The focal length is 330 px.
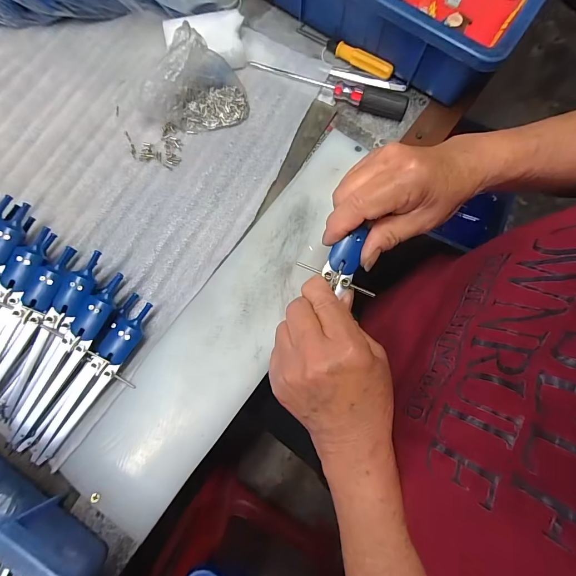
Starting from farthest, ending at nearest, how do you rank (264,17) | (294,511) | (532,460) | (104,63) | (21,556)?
1. (294,511)
2. (264,17)
3. (104,63)
4. (21,556)
5. (532,460)

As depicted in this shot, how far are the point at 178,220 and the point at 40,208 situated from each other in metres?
0.13

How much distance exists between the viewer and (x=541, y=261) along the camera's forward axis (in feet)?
0.65

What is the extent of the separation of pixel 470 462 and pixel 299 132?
0.32 m

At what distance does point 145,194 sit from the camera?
0.33 m

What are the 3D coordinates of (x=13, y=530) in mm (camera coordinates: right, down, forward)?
(-164, 144, 199)

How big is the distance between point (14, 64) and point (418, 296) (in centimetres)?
48.6

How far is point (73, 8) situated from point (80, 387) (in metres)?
0.39

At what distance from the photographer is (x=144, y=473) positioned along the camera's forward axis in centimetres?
26.7

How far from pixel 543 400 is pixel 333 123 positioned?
1.049 feet

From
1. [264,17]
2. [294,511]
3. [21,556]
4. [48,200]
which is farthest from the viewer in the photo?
[294,511]

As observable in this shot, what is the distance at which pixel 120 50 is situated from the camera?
0.37 metres

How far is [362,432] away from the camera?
7.87 inches

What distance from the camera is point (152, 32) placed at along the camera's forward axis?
0.38m

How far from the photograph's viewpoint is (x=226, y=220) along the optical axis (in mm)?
326

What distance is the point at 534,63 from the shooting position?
128.4 centimetres

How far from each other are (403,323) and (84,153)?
35.7cm

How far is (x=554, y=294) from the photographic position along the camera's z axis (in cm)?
18.1

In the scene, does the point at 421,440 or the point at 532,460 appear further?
the point at 421,440

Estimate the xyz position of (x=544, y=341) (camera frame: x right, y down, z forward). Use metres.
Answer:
(0.128, 0.027, 0.167)

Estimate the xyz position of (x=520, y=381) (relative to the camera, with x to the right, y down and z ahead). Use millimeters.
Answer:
(117, 47, 169)

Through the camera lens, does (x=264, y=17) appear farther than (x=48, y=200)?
Yes

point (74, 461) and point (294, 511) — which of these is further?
point (294, 511)
